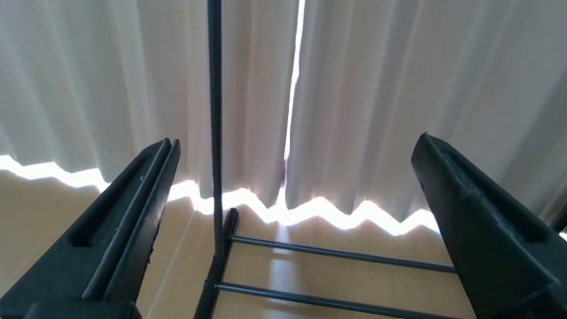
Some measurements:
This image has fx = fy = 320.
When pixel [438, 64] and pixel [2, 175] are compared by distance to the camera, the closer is pixel [438, 64].
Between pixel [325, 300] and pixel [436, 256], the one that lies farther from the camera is pixel [436, 256].
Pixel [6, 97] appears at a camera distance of 938 mm.
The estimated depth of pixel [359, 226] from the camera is 1072 mm.
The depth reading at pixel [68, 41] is 811 mm.
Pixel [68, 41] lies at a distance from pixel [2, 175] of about 707 mm.
